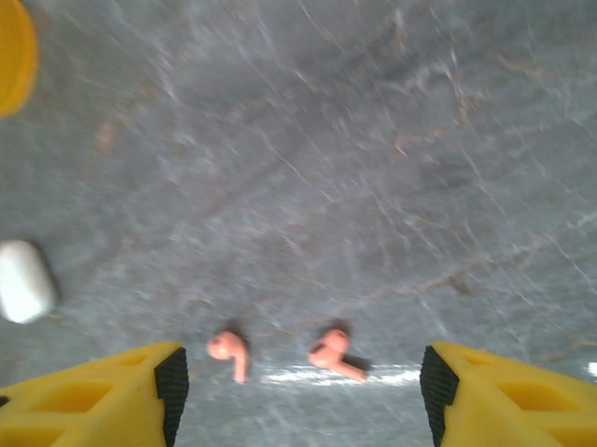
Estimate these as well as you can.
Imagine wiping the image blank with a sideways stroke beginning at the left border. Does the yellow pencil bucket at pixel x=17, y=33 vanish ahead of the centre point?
yes
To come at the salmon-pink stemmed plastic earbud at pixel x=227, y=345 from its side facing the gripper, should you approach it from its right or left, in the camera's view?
right
